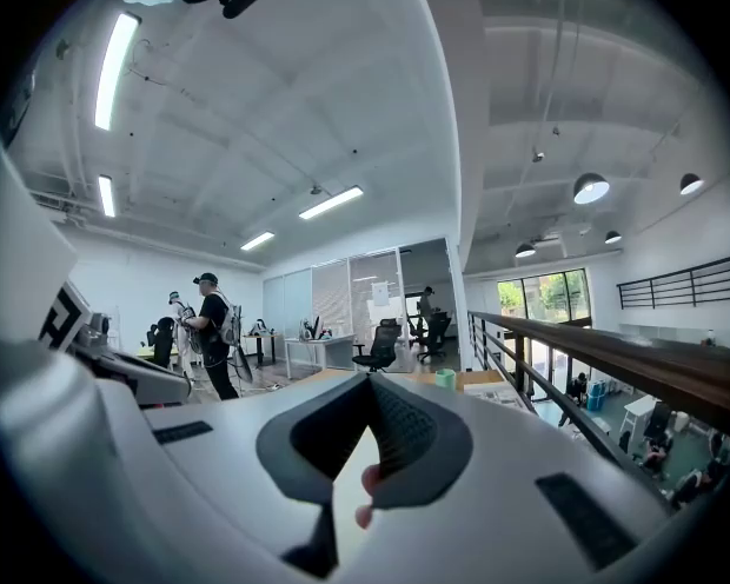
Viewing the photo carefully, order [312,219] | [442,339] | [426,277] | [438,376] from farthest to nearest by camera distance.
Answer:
[426,277] → [312,219] → [442,339] → [438,376]

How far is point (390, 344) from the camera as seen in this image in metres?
2.784

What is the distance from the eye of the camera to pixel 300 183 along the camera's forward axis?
308.2 cm

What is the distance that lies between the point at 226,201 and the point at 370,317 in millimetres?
4162

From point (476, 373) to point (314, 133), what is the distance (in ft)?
10.952

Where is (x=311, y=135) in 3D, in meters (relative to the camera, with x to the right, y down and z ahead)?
(-0.827, -2.354, 2.094)

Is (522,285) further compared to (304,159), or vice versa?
(522,285)

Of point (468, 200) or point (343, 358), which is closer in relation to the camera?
point (468, 200)

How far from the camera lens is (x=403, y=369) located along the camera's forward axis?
10.299 feet

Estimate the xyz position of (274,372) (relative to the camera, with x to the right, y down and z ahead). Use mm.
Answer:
(-1865, 1679, 3302)

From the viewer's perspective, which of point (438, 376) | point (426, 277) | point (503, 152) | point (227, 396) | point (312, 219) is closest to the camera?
point (438, 376)

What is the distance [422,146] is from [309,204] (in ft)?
8.346

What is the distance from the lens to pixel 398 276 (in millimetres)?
3244

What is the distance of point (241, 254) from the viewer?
4613 mm

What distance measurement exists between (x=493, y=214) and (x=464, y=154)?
12.744ft

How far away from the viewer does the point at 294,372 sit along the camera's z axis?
3386mm

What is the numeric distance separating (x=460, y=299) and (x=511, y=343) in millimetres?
4203

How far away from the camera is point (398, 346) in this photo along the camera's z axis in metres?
3.215

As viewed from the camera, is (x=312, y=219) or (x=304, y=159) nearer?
(x=304, y=159)

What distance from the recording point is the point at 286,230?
4523 millimetres

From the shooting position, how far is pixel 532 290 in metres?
4.479

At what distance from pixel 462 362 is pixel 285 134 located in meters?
4.550

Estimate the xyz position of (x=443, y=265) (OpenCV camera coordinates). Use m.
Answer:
(2.523, -0.847, 5.386)
